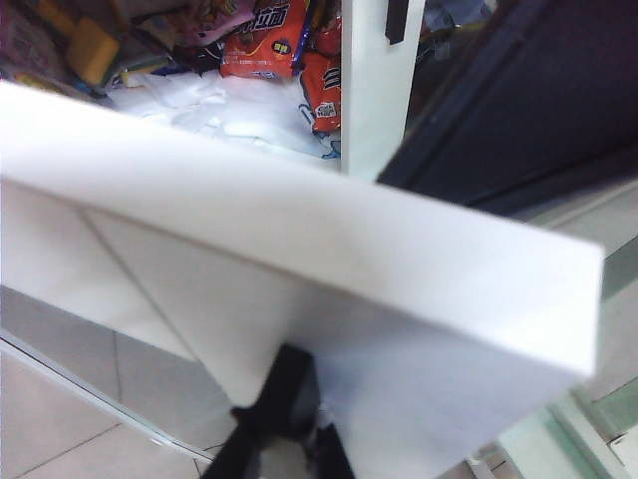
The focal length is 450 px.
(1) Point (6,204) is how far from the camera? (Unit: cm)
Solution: Approx. 7.9 centimeters
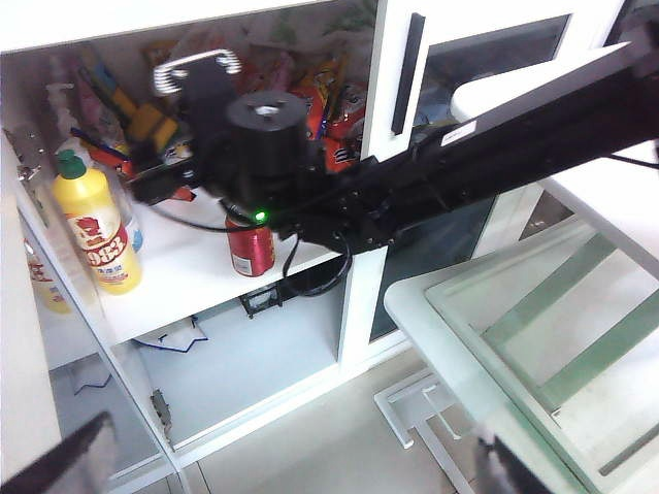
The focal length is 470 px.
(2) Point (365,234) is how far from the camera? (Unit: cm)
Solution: Approx. 37.5 centimeters
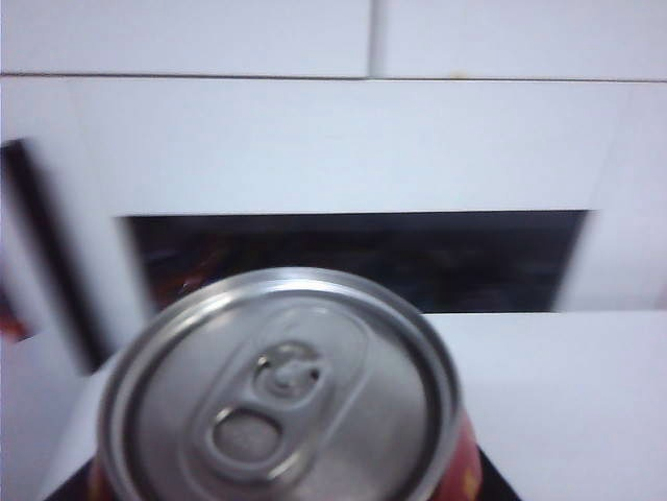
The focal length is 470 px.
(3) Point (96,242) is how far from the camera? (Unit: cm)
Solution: Approx. 24.9 centimeters
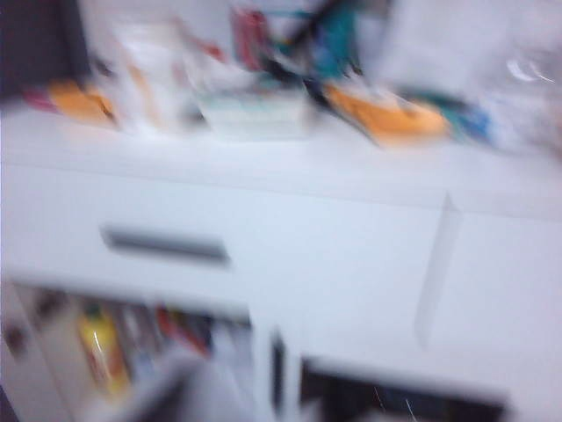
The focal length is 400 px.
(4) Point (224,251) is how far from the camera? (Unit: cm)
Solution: Approx. 45.5 centimeters
